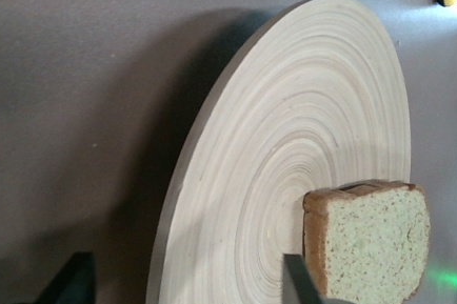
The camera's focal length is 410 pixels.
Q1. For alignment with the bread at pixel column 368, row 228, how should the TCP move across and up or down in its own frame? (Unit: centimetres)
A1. 13 right; 3 down

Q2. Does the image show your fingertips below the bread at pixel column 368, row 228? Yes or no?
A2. Yes.

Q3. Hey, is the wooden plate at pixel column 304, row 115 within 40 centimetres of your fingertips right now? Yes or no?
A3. Yes.

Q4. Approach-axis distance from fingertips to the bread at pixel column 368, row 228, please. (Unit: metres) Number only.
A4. 0.15

